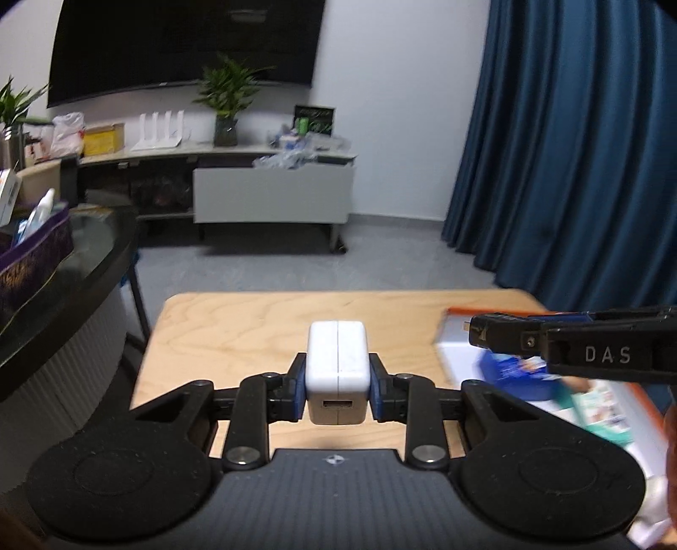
gripper aperture needed for the white charger? Reply in plain English. Answer: It measures about 2.4 centimeters.
